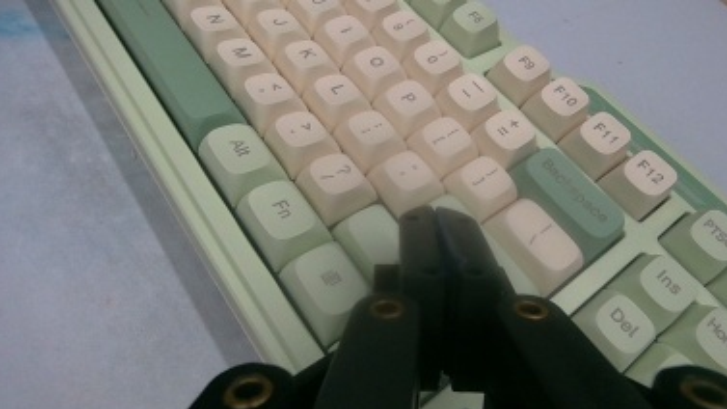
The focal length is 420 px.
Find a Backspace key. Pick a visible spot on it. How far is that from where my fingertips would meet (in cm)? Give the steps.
Where the fingertips would meet: pixel (433, 255), depth ≈ 11.2 cm
Backspace key: pixel (567, 193), depth ≈ 12.6 cm
Ahead = object depth − fingertip depth = 12.6 − 11.2 = 1.4 cm
Right of the fingertips ≈ 4.2 cm
Down from the fingertips ≈ -1.8 cm
Total distance = √(ahead² + right² + down²) = √(1.4² + 4.2² + (-1.8)²) = 4.8 cm
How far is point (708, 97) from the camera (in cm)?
23.7
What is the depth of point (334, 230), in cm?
11.4
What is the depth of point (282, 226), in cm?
10.8
